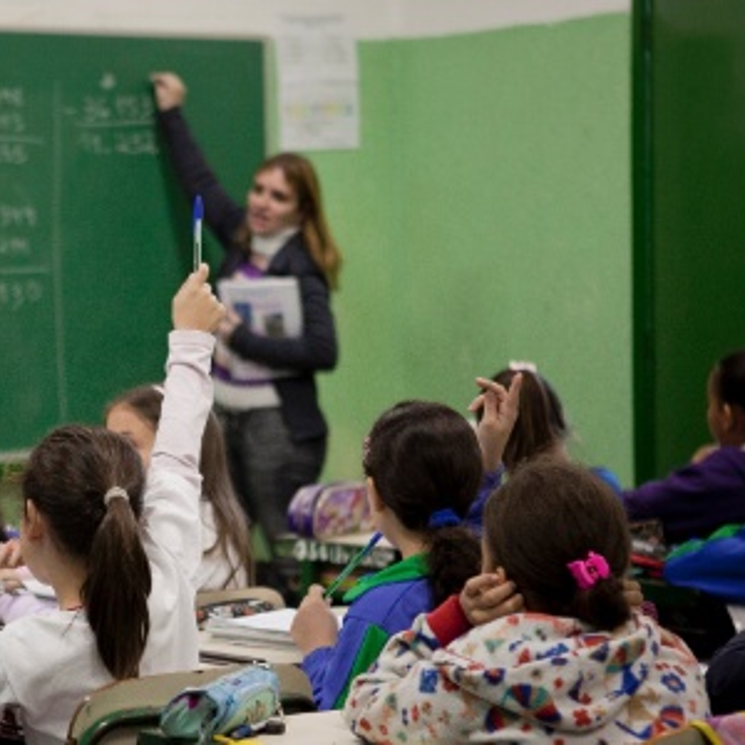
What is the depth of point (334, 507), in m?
5.58
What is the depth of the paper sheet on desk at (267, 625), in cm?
368.7
